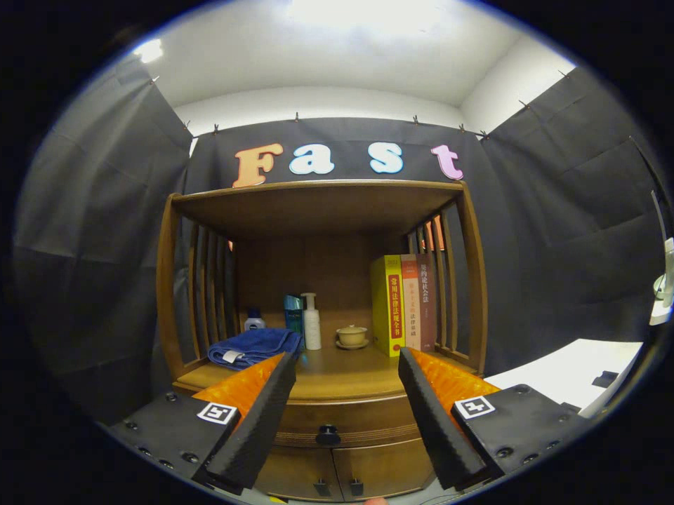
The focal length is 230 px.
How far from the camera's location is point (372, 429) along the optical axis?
279 mm

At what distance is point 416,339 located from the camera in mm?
490

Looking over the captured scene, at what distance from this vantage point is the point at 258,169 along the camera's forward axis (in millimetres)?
1158

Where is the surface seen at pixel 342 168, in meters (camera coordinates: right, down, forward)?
(0.026, -0.541, 1.213)

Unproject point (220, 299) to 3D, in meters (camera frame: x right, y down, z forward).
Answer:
(-0.317, 0.141, 0.553)

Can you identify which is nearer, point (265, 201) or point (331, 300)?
point (265, 201)

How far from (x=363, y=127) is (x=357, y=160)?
36.3cm

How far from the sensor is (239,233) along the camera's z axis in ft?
1.985

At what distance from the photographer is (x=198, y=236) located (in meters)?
0.475

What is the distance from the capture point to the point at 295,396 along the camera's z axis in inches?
11.90

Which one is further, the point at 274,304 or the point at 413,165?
the point at 413,165

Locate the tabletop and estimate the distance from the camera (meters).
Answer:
(345, 379), 0.376 meters

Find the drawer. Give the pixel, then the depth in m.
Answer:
(340, 420), 0.282 m

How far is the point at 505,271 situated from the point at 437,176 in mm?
766

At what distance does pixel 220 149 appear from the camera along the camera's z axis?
115.0 centimetres

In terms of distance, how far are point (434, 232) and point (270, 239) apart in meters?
0.475

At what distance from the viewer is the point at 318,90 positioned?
154.7 centimetres

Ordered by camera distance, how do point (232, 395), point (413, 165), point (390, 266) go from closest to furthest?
point (232, 395) → point (390, 266) → point (413, 165)

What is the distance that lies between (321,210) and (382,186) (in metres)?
0.154
